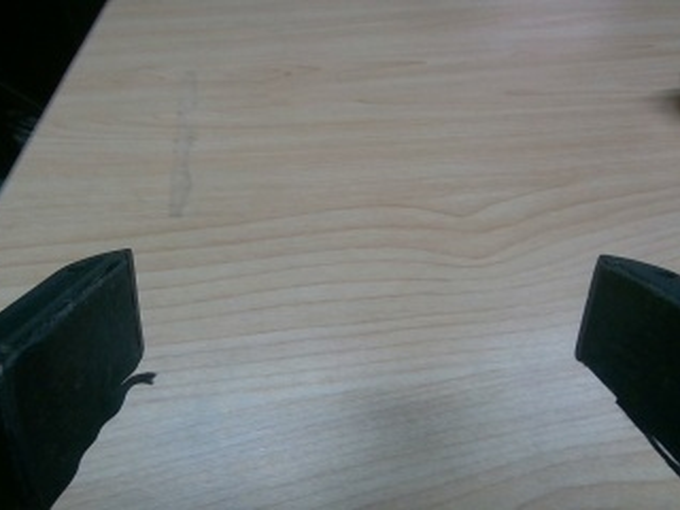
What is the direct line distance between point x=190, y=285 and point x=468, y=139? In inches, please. 6.4 inches.
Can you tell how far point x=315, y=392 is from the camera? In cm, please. 13.7 centimetres.
